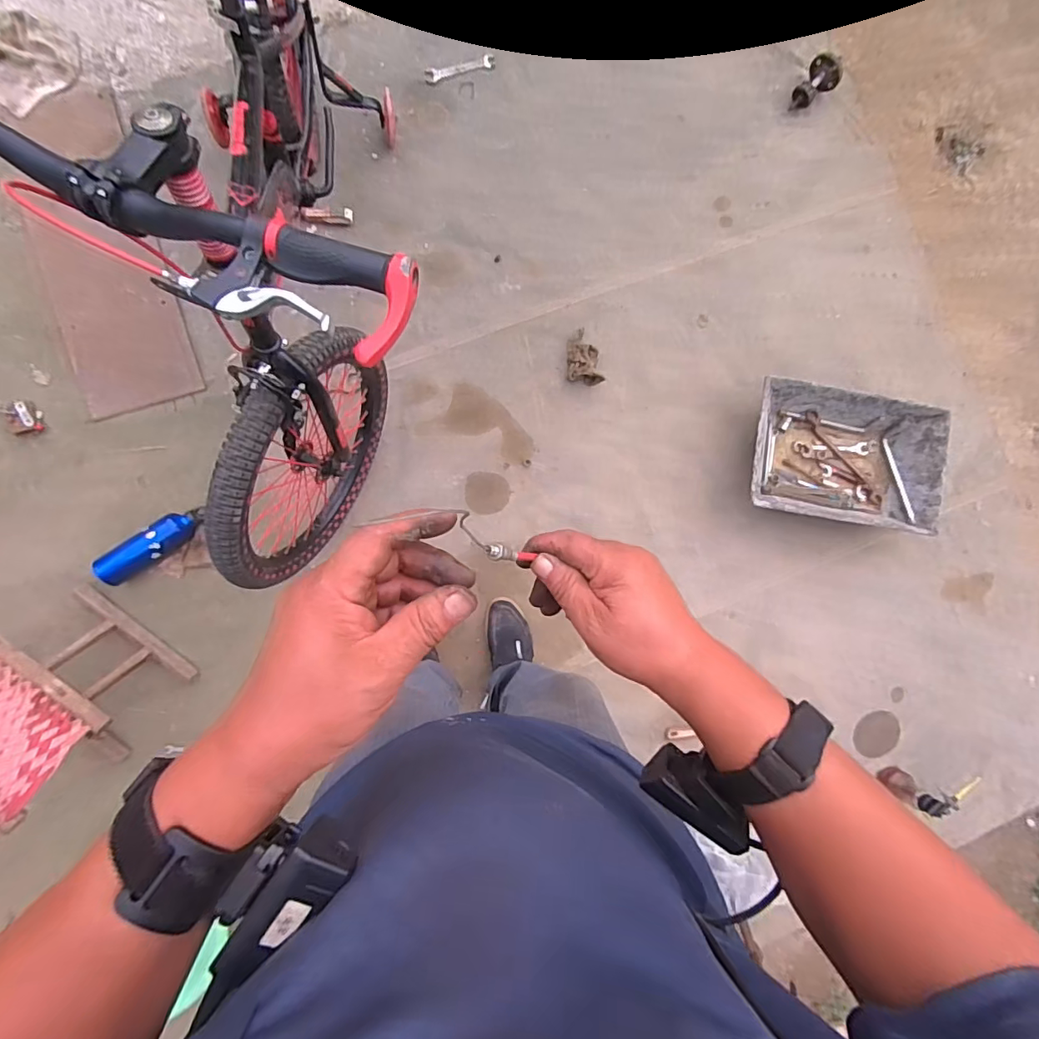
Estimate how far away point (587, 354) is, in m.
1.231
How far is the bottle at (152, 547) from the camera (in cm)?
113.0
